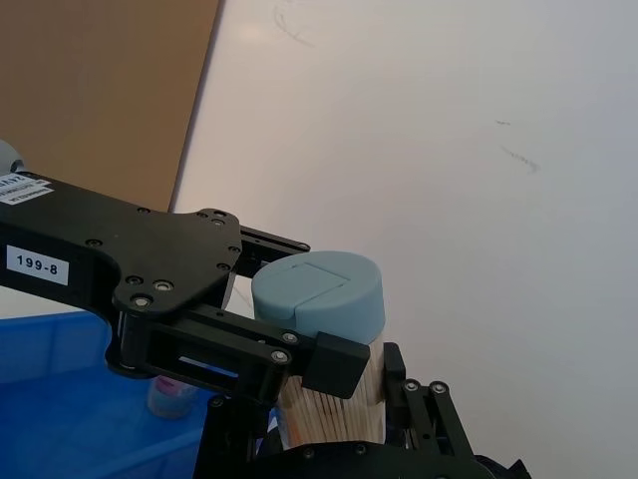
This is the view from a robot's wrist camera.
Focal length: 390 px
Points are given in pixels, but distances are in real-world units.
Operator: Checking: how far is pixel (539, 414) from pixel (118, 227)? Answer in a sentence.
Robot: The vector from pixel (539, 414) to pixel (118, 227) has a length of 36.1 centimeters.
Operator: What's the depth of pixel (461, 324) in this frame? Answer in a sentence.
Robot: The distance from the camera to pixel (461, 324) comes out to 38.5 centimeters.
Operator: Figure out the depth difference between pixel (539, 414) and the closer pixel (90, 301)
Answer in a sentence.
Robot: From the camera, pixel (539, 414) is more distant than pixel (90, 301) by 20.3 centimeters.
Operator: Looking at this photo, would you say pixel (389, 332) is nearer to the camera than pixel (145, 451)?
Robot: No.
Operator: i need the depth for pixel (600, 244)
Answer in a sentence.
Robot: As far as I can tell, pixel (600, 244) is 30.5 centimeters from the camera.
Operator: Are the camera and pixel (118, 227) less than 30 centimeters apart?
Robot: Yes.
